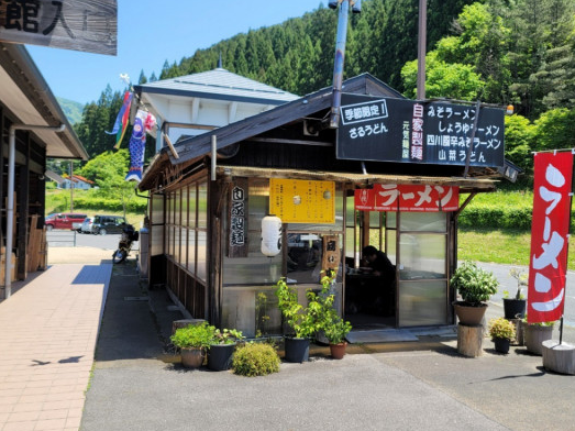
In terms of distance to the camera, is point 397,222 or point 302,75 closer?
point 397,222

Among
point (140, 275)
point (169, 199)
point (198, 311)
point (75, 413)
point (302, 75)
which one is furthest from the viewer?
point (302, 75)

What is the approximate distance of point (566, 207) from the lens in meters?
7.64

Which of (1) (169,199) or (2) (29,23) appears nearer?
(2) (29,23)

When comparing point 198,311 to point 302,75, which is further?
point 302,75

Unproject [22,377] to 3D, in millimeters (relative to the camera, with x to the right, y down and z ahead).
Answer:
(-3763, 2306, 6939)

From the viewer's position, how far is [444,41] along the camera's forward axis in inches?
1916

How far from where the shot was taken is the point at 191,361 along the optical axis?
24.3ft

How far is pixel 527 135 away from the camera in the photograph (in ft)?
127

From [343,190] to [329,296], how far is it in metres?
2.17

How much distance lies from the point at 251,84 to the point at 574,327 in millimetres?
16935

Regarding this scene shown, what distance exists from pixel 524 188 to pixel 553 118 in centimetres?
636

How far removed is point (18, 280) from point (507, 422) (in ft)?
50.2

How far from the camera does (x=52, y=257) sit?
76.1 feet

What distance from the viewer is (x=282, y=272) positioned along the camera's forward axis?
8669 mm

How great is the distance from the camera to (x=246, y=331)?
8.57 metres

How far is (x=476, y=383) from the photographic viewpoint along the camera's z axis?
6926 millimetres

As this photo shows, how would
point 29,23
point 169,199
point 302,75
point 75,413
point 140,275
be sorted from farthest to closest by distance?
point 302,75
point 140,275
point 169,199
point 75,413
point 29,23

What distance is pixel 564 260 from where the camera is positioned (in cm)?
768

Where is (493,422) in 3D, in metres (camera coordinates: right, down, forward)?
(2.42, 2.44, 5.51)

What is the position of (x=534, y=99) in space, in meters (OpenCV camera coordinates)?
(23.69, -11.11, 44.68)

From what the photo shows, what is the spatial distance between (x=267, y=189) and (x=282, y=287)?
1.80m

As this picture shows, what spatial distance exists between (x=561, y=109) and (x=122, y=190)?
45750 millimetres
